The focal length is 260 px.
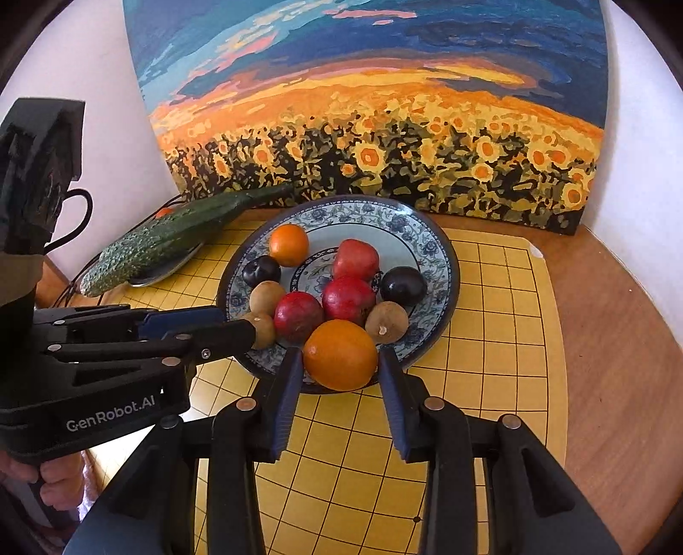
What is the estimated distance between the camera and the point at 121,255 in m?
0.206

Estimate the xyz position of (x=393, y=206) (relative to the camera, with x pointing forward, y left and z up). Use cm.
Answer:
(21.5, -4.3, 6.8)

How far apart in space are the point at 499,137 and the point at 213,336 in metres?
0.242

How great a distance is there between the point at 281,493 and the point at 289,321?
0.103m

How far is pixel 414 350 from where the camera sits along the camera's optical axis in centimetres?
13.8

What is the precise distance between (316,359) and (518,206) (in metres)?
0.220

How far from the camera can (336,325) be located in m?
0.121

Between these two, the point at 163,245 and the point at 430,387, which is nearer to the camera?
the point at 430,387

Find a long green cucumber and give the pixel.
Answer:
(171, 239)

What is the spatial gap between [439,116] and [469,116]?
0.025 m

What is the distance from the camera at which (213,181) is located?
0.279 meters

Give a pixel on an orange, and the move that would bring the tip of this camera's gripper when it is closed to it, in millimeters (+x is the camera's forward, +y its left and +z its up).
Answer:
(340, 355), offset (-18, 2, 6)

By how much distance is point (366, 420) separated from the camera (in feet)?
0.436

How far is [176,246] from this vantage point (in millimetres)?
216

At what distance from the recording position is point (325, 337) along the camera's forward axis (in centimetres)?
11.6

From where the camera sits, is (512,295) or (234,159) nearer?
(512,295)

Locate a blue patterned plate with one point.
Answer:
(431, 252)

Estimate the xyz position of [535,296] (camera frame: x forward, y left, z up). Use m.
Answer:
(0.157, -0.143, -0.007)

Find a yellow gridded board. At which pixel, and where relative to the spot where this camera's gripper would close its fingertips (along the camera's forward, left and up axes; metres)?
[495, 325], offset (0.023, -0.101, 0.011)

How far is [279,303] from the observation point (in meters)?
0.155

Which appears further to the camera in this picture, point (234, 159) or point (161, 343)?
point (234, 159)
